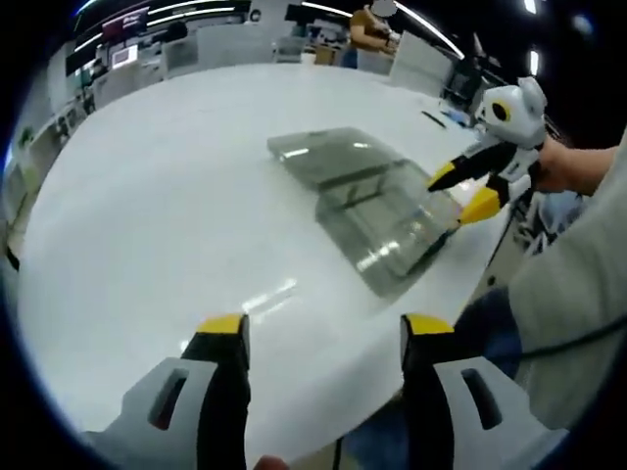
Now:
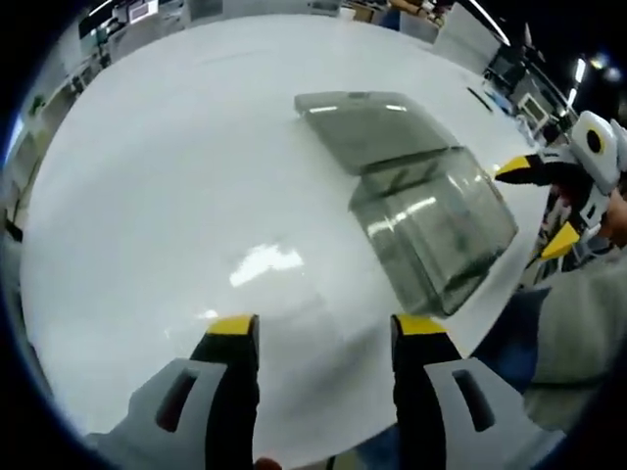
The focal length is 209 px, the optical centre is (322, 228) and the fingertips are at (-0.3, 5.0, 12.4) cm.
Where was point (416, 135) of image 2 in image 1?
[364, 156]
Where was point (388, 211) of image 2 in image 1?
[349, 221]
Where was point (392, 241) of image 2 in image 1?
[356, 244]
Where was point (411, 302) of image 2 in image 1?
[382, 290]
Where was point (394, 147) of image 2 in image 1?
[345, 167]
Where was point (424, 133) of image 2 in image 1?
[374, 156]
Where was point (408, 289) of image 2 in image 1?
[377, 280]
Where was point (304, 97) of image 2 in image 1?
[274, 139]
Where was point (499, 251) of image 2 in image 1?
[448, 231]
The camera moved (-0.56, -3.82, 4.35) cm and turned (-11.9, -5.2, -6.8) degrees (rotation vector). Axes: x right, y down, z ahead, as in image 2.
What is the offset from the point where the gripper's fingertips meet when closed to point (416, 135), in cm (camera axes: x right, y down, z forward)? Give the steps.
Same point in image 1: (364, 156)
Lens distortion: too large to triangulate
Estimated depth: about 23.0 cm
Right of the camera: about 12.2 cm
Down from the camera: about -11.9 cm
From the fingertips = (right, down, depth) - fingertips = (12.2, -11.9, 23.0) - (-0.3, 5.0, 12.4) = (12.5, -16.9, 10.6) cm
Between the fingers? no
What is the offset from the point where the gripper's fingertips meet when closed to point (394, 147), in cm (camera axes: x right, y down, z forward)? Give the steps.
Same point in image 1: (345, 167)
Lens distortion: too large to triangulate
Estimated depth: about 20.5 cm
Right of the camera: about 7.8 cm
Down from the camera: about -8.8 cm
From the fingertips = (right, down, depth) - fingertips = (7.8, -8.8, 20.5) - (-0.3, 5.0, 12.4) = (8.1, -13.8, 8.1) cm
Between the fingers? no
